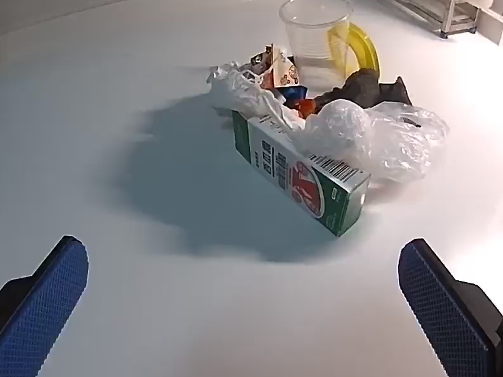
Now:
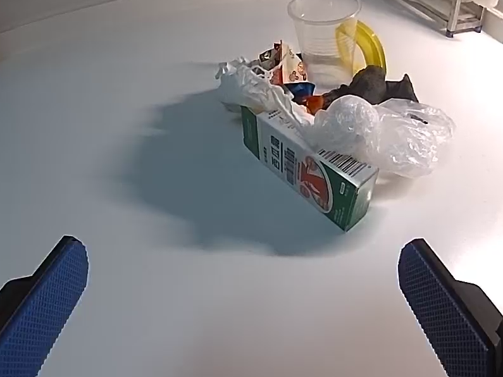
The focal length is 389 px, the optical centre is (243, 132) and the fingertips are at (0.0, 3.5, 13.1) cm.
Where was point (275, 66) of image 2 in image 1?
[266, 69]
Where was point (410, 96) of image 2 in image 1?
[404, 99]
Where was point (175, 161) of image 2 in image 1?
[167, 166]
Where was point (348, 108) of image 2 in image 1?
[339, 113]
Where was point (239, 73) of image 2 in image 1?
[230, 77]
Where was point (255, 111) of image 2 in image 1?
[246, 116]
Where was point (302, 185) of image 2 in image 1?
[294, 190]
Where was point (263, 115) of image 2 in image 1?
[254, 120]
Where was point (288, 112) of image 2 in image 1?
[279, 117]
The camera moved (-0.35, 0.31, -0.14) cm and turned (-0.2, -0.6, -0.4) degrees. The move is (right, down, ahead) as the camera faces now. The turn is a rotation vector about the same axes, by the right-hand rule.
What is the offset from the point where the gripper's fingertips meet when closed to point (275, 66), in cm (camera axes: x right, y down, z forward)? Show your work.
In image 1: (266, 69)
Lens distortion: small
With the camera's turn undone = (266, 69) rotated by (0.2, 0.6, 0.4) degrees = (271, 68)
Parallax in x = 271 − 275 = -4 px, too small to triangulate
Depth by eye ≈ 30.3 cm
Right of the camera = (x − centre x) × depth ÷ focal length = (275 − 243) × 30.3 ÷ 389 = 2.5 cm
Down from the camera = (y − centre y) × depth ÷ focal length = (66 − 132) × 30.3 ÷ 389 = -5.1 cm
Offset = (right, down, depth) − fingertips = (2.5, -5.1, 30.3) − (0.0, 3.5, 13.1) = (2.5, -8.6, 17.2) cm
Between the fingers? no
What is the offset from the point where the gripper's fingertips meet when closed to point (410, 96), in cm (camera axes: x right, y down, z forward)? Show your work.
In image 1: (404, 99)
Lens distortion: too large to triangulate
Depth by eye ≈ 32.3 cm
Right of the camera ≈ 14.9 cm
Down from the camera ≈ -3.2 cm
Offset = (right, down, depth) − fingertips = (14.9, -3.2, 32.3) − (0.0, 3.5, 13.1) = (14.9, -6.7, 19.2) cm
Between the fingers? no
